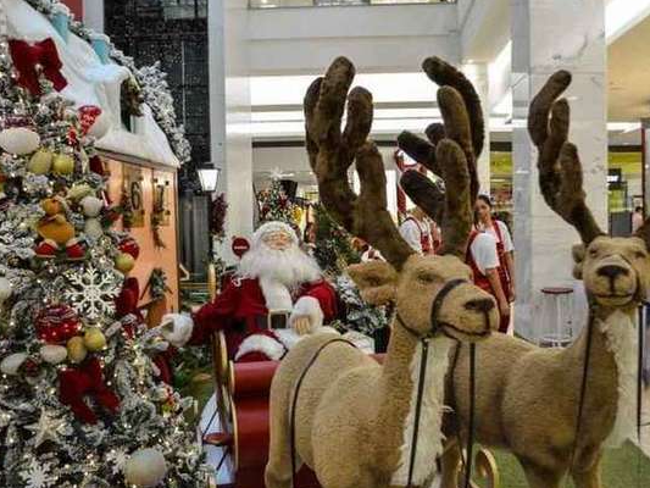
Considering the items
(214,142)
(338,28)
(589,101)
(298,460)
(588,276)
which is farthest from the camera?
(338,28)

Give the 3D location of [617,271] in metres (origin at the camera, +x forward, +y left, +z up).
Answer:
(2.31, -0.93, -0.09)

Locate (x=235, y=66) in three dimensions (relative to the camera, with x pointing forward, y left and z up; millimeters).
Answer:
(11679, 1440, 2868)

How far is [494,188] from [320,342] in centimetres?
1874

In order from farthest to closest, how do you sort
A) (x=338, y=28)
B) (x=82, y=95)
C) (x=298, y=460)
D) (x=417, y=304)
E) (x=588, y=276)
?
(x=338, y=28)
(x=82, y=95)
(x=298, y=460)
(x=588, y=276)
(x=417, y=304)

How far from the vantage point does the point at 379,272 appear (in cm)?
213

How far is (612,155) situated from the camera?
2403 centimetres

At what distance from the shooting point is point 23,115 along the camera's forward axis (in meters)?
2.94

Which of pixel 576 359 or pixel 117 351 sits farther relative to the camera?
pixel 117 351

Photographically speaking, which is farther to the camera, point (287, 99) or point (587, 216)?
point (287, 99)

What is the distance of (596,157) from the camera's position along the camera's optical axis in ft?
23.9

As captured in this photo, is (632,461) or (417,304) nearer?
(417,304)

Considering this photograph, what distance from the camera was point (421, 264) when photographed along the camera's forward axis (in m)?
2.07

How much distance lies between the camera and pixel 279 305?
438 cm

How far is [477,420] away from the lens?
275cm

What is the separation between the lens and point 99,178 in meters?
3.13

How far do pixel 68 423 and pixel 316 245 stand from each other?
413 cm

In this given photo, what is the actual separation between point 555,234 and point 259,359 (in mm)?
4421

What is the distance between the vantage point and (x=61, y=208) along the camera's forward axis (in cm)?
288

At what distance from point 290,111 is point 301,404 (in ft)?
53.0

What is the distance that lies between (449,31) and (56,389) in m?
12.4

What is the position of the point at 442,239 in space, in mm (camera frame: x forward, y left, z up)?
(2170, -351, 13)

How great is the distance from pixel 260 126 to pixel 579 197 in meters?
17.7
